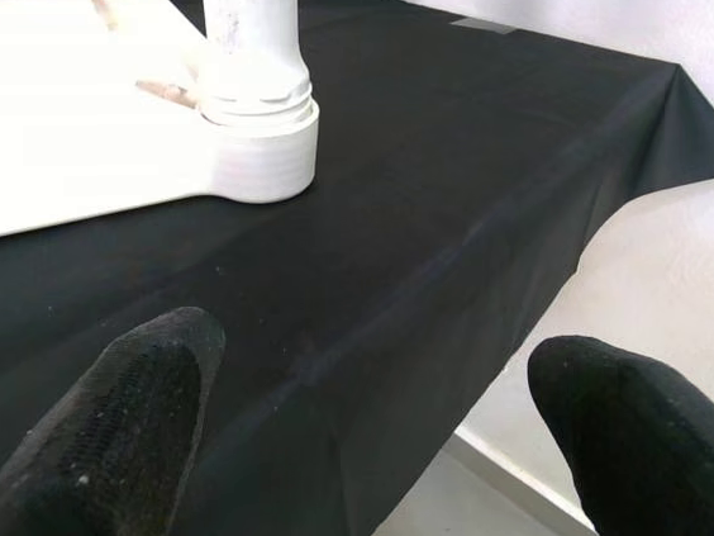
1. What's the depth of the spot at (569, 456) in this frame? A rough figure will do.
9 centimeters.
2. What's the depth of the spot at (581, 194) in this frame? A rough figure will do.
34 centimeters.
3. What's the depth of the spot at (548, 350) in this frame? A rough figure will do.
10 centimeters.
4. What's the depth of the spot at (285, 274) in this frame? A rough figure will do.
22 centimeters.
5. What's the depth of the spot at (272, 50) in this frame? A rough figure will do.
23 centimeters.
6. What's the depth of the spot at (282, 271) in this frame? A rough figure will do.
23 centimeters.
